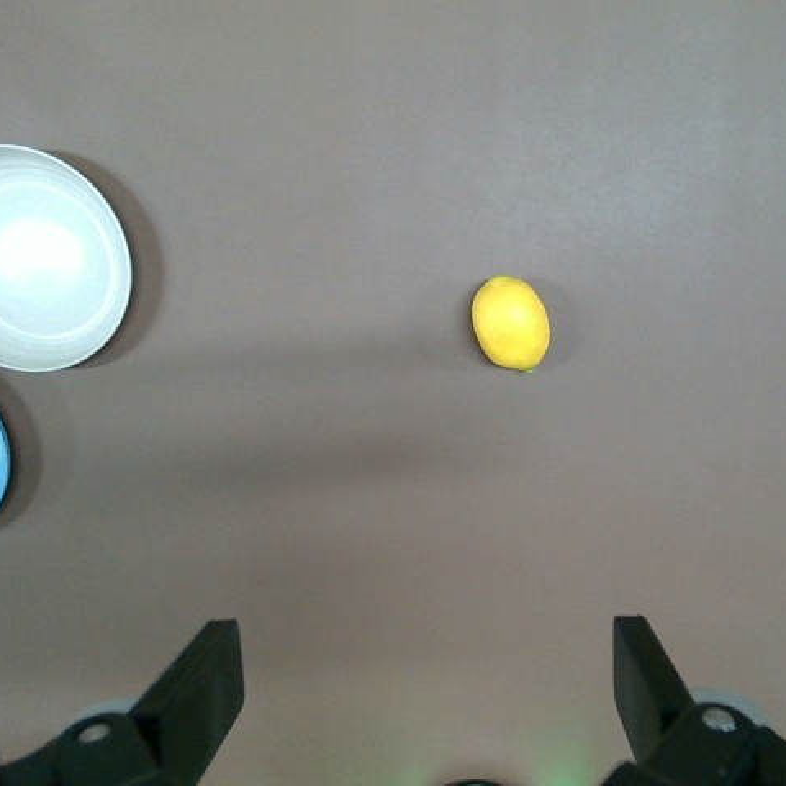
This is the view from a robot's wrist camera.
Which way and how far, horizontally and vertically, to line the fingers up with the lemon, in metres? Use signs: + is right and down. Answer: [+0.047, -0.077]
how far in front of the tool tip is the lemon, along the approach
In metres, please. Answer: 0.374
